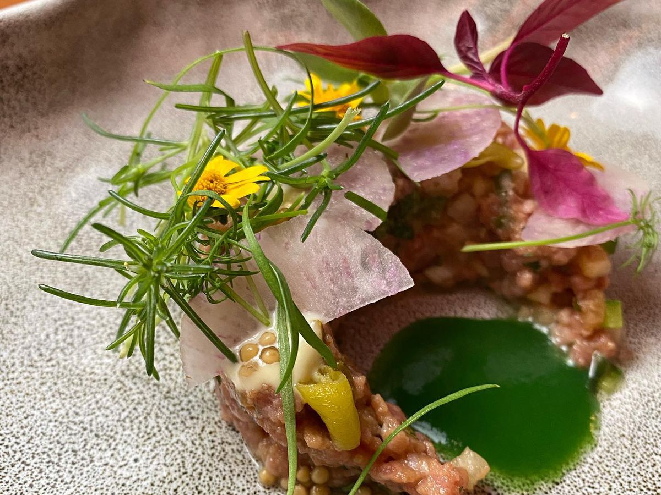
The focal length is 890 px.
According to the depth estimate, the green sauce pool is 148 mm from the camera.
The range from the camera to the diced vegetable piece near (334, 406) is 122 mm.
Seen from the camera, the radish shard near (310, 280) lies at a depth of 132 mm.
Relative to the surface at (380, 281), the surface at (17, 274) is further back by 27 mm.
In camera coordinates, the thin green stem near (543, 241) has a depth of 145 mm.
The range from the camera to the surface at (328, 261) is 133 mm.
